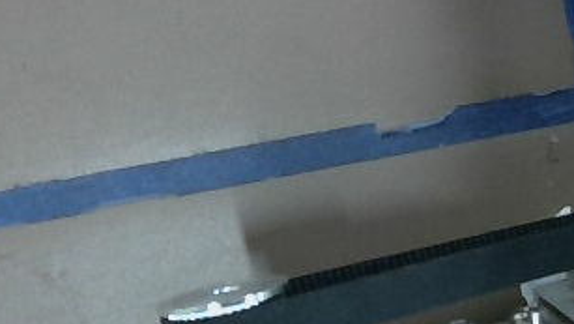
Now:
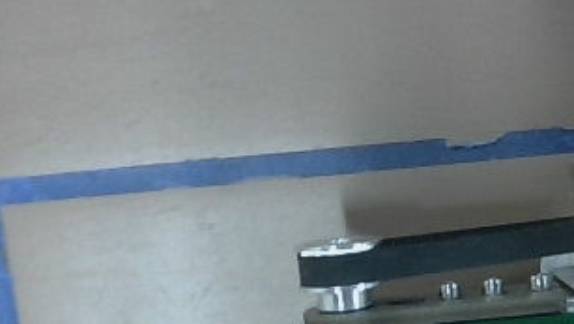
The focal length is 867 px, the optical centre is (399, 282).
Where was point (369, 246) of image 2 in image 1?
[268, 295]
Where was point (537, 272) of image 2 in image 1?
[521, 305]
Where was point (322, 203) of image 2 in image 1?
[212, 228]
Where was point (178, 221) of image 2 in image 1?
[13, 274]
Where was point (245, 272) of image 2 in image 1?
out of view
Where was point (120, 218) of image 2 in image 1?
out of view
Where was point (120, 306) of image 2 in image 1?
out of view
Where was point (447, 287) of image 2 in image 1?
out of view
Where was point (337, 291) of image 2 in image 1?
out of view
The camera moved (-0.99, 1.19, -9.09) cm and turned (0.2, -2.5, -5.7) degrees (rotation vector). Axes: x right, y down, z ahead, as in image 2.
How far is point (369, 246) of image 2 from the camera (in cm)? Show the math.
In image 1: (268, 295)
Lens distortion: small
Without the rotation = (268, 295) rotated by (-0.2, 2.5, 5.7) degrees = (306, 287)
Shift in x = 306 - 369 = -63 px
Pixels from centre = 306 - 399 = -93 px
Depth = (focal length * move right - pixels from centre * move ahead) / shift = (867 * (-0.99) - (-93) * (-9.09)) / (-63) = (-858.33 - 845.37) / (-63) = -1703.7 / (-63) = 27.0 cm
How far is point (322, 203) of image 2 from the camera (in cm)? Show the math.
In image 1: (212, 228)
Lens distortion: small
Without the rotation = (212, 228) rotated by (-0.2, 2.5, 5.7) degrees = (257, 215)
Shift in x = 257 - 322 = -65 px
Pixels from centre = 257 - 399 = -142 px
Depth = (focal length * move right - pixels from centre * move ahead) / shift = (867 * (-0.99) - (-142) * (-9.09)) / (-65) = (-858.33 - 1290.78) / (-65) = -2149.11 / (-65) = 33.1 cm
